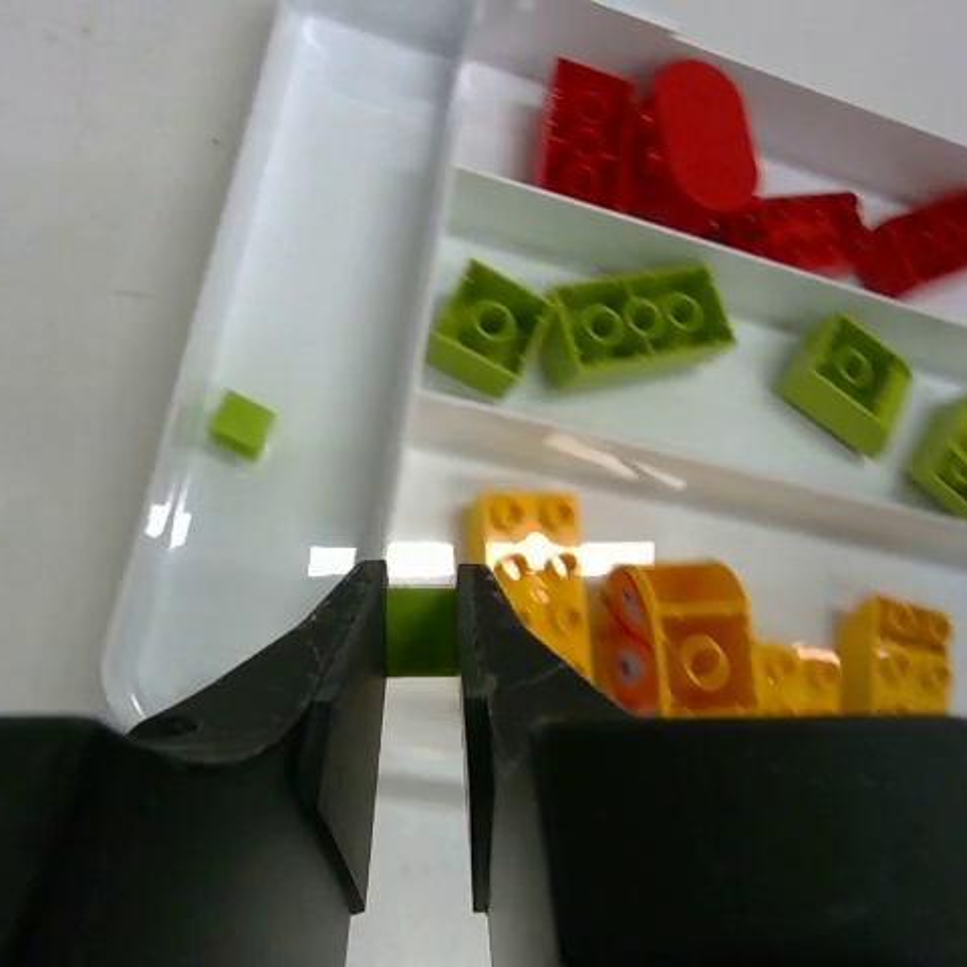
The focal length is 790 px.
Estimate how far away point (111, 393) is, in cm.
24.1
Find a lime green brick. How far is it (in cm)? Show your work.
Position in the image: (849, 381)
Endpoints: (800, 348), (898, 416)
Apparent size = √((898 - 800)² + (416 - 348)²) = 119 px
True size ≈ 4.3 cm
Distance = focal length · true size / apparent size = 790 · 4.3 / 119 = 28.5 cm
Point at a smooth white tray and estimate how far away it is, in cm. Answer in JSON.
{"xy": [383, 156], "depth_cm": 28.3}
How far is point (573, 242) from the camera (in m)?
0.279
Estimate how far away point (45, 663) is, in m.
0.219
